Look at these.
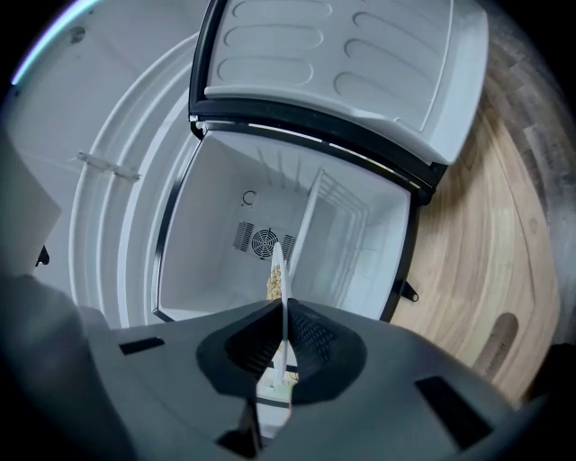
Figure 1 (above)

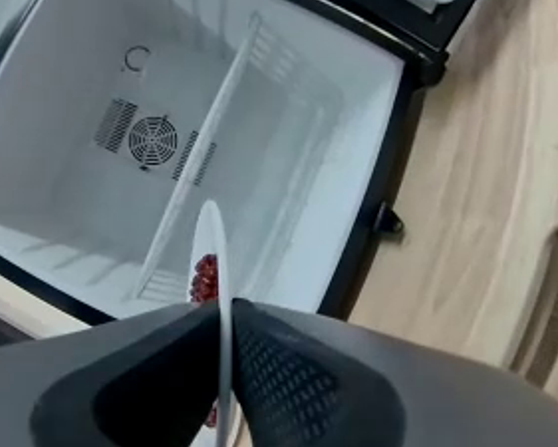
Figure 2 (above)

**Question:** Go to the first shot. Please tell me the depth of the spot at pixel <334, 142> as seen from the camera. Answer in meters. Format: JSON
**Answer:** {"estimate_m": 0.170}

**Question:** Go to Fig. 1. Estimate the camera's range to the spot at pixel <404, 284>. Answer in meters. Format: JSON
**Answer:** {"estimate_m": 0.199}

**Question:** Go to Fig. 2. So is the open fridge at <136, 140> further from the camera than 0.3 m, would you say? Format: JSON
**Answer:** {"estimate": true}

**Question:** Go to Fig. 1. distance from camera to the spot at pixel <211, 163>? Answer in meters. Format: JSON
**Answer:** {"estimate_m": 0.246}

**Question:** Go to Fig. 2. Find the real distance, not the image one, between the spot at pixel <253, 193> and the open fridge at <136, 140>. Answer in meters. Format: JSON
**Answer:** {"estimate_m": 0.215}

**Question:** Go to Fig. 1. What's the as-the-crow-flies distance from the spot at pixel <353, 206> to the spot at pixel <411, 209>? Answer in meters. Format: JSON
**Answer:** {"estimate_m": 0.150}

